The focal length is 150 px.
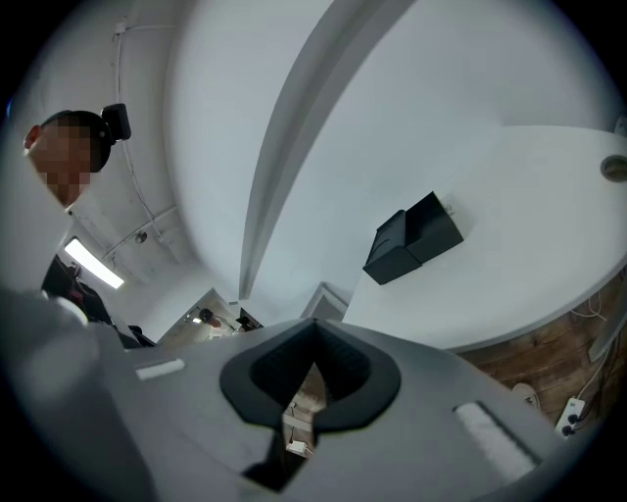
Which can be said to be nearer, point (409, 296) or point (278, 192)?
point (409, 296)

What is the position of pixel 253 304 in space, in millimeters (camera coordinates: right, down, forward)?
(-1241, 1168, 2789)

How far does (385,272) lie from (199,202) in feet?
5.517

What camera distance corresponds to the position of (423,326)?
20.6 cm

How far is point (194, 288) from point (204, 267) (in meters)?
0.557

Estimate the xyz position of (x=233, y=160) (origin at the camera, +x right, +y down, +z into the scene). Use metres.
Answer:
(-0.449, -0.487, 0.699)

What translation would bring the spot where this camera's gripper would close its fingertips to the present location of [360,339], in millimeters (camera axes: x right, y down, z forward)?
(33, -2, -34)

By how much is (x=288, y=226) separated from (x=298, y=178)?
35.5cm

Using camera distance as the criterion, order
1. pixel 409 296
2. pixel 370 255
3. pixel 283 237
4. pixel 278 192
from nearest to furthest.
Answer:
pixel 409 296 → pixel 370 255 → pixel 278 192 → pixel 283 237

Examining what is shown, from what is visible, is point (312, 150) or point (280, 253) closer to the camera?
point (312, 150)

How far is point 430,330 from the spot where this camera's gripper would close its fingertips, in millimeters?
232

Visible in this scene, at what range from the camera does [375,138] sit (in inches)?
18.46

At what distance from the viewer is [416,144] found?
407 millimetres

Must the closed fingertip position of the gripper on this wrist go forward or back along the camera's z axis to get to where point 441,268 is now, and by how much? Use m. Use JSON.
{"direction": "forward", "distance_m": 0.147}

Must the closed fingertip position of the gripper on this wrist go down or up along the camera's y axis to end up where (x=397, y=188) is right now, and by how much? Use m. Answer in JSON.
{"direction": "up", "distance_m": 0.296}

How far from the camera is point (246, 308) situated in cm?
308.7

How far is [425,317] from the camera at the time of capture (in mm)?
216

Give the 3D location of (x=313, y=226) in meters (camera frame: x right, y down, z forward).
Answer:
(-0.006, -0.125, 0.899)

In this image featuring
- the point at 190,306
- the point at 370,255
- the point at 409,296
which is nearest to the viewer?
the point at 409,296

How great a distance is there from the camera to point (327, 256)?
98.4cm

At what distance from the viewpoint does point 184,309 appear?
255.9cm

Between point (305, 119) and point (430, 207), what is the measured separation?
0.628m

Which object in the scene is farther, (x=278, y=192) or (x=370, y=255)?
(x=278, y=192)

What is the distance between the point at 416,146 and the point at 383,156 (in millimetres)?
132

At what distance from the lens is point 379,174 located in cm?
54.6

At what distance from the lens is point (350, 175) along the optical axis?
614 millimetres

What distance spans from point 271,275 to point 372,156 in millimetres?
1424
